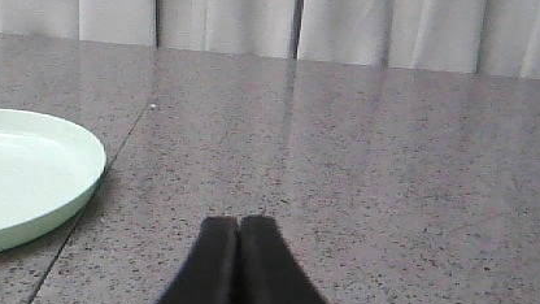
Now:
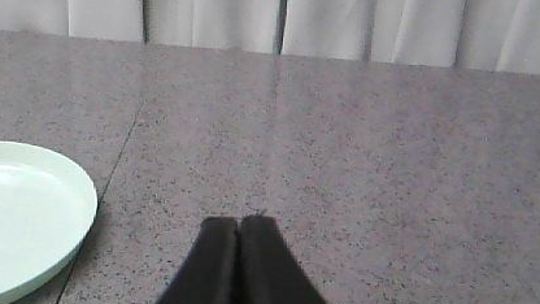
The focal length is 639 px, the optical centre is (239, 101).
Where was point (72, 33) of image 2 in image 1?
[82, 37]
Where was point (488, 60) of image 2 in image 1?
[511, 67]
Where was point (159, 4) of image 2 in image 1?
[172, 8]
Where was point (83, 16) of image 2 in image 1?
[95, 20]
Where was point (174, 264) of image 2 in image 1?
[188, 224]
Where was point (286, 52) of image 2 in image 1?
[301, 57]
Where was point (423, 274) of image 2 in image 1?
[462, 238]
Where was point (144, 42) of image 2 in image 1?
[156, 46]
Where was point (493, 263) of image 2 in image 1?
[538, 230]
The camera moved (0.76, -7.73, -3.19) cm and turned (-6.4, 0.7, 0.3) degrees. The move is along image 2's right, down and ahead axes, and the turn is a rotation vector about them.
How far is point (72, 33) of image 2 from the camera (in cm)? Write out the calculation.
In image 1: (82, 37)
Lens distortion: small
With the camera's turn undone = (82, 37) rotated by (6.4, -0.7, -0.3) degrees = (70, -36)
Disparity in y = -36 - 33 = -69 px
Pixels from centre = -36 - 101 = -137 px
Depth = (focal length * move down - pixels from centre * move ahead) / disparity = (639 * (-7.73) - (-137) * (-3.19)) / (-69) = (-4939.47 - 437.03) / (-69) = -5376.5 / (-69) = 77.9 cm
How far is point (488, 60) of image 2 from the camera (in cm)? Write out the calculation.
In image 1: (511, 67)
Lens distortion: small
With the camera's turn undone = (511, 67) rotated by (6.4, -0.7, -0.3) degrees = (505, -6)
Disparity in y = -6 - 60 = -66 px
Pixels from centre = -6 - 101 = -107 px
Depth = (focal length * move down - pixels from centre * move ahead) / disparity = (639 * (-7.73) - (-107) * (-3.19)) / (-66) = (-4939.47 - 341.33) / (-66) = -5280.8 / (-66) = 80.0 cm
